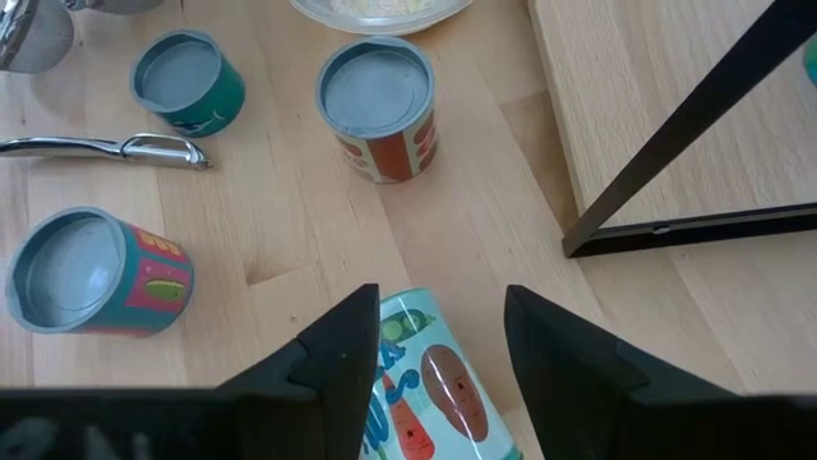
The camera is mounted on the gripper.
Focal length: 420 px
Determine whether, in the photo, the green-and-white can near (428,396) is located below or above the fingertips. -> below
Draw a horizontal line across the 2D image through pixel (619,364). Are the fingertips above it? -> yes
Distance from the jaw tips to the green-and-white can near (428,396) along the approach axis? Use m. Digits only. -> 0.035
